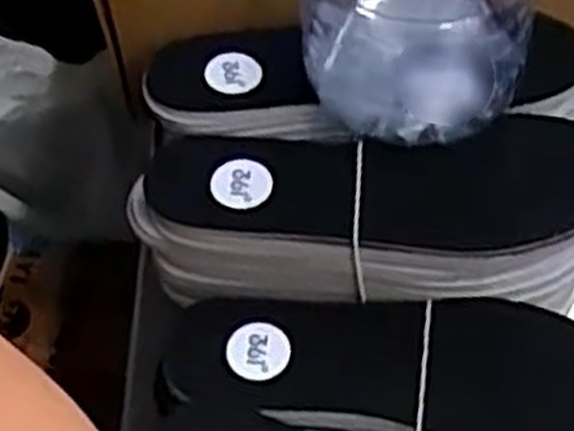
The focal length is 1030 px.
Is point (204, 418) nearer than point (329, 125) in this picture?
Yes

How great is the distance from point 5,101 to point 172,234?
62.7cm

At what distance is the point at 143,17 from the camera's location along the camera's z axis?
51.1 centimetres

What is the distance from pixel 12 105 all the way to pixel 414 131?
2.159 feet

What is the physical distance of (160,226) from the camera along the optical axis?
0.454m

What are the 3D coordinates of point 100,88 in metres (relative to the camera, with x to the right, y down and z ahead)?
(-0.178, -0.122, 0.997)

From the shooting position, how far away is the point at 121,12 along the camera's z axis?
516 mm

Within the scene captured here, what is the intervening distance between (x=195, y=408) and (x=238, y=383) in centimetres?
2.1

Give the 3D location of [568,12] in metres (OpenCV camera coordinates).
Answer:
(0.137, -0.099, 0.494)

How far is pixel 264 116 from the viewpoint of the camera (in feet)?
1.565

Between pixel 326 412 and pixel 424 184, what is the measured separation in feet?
0.359

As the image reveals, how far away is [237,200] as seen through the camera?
45.1 cm

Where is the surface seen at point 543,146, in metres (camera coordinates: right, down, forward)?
(0.116, -0.031, 0.463)

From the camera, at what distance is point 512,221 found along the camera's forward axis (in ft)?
1.434

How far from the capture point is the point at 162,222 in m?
0.450

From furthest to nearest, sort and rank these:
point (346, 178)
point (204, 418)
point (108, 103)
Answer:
point (108, 103), point (346, 178), point (204, 418)

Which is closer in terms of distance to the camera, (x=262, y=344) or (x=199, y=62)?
(x=262, y=344)

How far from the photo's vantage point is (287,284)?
468mm

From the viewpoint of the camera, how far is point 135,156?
0.971 m

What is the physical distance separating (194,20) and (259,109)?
0.066 metres

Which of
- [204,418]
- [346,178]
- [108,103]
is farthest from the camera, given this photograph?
[108,103]

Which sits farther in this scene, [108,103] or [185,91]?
[108,103]

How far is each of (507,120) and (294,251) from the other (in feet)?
0.388
